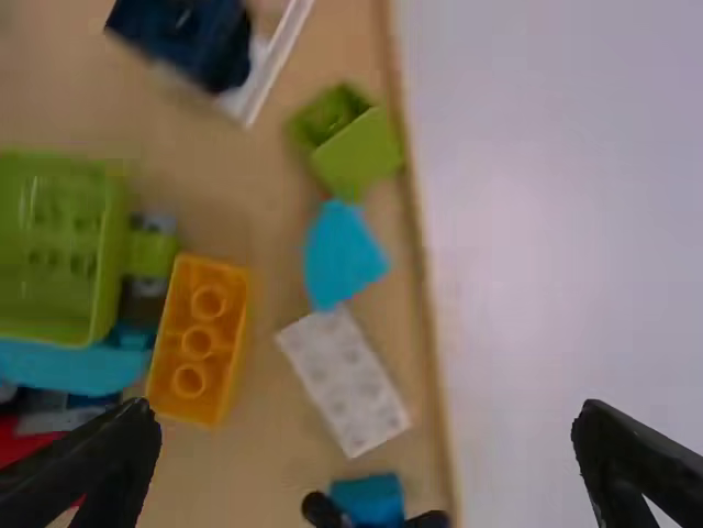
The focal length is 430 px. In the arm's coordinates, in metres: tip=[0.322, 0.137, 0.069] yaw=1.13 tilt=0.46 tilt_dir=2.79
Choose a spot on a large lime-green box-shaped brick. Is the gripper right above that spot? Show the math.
Large lime-green box-shaped brick: at (55, 253)
Going straight down, the gripper lands at: (372, 347)
Offset right in the picture ≈ -0.114 m
Offset up in the picture ≈ 0.041 m
Picture right, in the arm's axes = (cos(yaw), sin(yaw)) = (cos(1.13), sin(1.13)) = (0.427, 0.904)
Picture up, in the arm's axes = (-sin(yaw), cos(yaw)) = (-0.904, 0.427)
Move = offset right × picture right + offset up × picture up = -0.114 × (0.427, 0.904) + 0.041 × (-0.904, 0.427) = (-0.086, -0.086) m
Target = tip + move = (0.322, 0.137) + (-0.086, -0.086) = (0.236, 0.051) m
Length of the move = √((-0.086)² + (-0.086)²) = 0.122 m
Lined up (within 0.02 m)? 0.122 ≥ 0.02, so no
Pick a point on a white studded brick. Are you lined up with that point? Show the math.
White studded brick: at (343, 380)
Going straight down, the gripper lands at: (372, 347)
Offset right in the picture ≈ -0.013 m
Offset up in the picture ≈ -0.014 m
Picture right, in the arm's axes = (cos(yaw), sin(yaw)) = (cos(1.13), sin(1.13)) = (0.427, 0.904)
Picture up, in the arm's axes = (-sin(yaw), cos(yaw)) = (-0.904, 0.427)
Move = offset right × picture right + offset up × picture up = -0.013 × (0.427, 0.904) + (-0.014) × (-0.904, 0.427) = (0.007, -0.018) m
Target = tip + move = (0.322, 0.137) + (0.007, -0.018) = (0.329, 0.119) m
Length of the move = √(0.007² + (-0.018)²) = 0.019 m
Lined up (within 0.02 m)? 0.019 < 0.02, so yes
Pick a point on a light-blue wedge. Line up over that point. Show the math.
Light-blue wedge: at (343, 253)
Going straight down, the gripper lands at: (372, 347)
Offset right in the picture ≈ -0.010 m
Offset up in the picture ≈ 0.040 m
Picture right, in the arm's axes = (cos(yaw), sin(yaw)) = (cos(1.13), sin(1.13)) = (0.427, 0.904)
Picture up, in the arm's axes = (-sin(yaw), cos(yaw)) = (-0.904, 0.427)
Move = offset right × picture right + offset up × picture up = -0.010 × (0.427, 0.904) + 0.040 × (-0.904, 0.427) = (-0.040, 0.008) m
Target = tip + move = (0.322, 0.137) + (-0.040, 0.008) = (0.282, 0.145) m
Length of the move = √((-0.040)² + 0.008²) = 0.041 m
Lined up already (within 0.02 m)? 0.041 ≥ 0.02, so no
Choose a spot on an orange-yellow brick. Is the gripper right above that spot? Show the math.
Orange-yellow brick: at (199, 340)
Going straight down, the gripper lands at: (372, 347)
Offset right in the picture ≈ -0.067 m
Offset up in the picture ≈ 0.007 m
Picture right, in the arm's axes = (cos(yaw), sin(yaw)) = (cos(1.13), sin(1.13)) = (0.427, 0.904)
Picture up, in the arm's axes = (-sin(yaw), cos(yaw)) = (-0.904, 0.427)
Move = offset right × picture right + offset up × picture up = -0.067 × (0.427, 0.904) + 0.007 × (-0.904, 0.427) = (-0.035, -0.058) m
Target = tip + move = (0.322, 0.137) + (-0.035, -0.058) = (0.287, 0.079) m
Length of the move = √((-0.035)² + (-0.058)²) = 0.068 m
Lined up (within 0.02 m)? 0.068 ≥ 0.02, so no
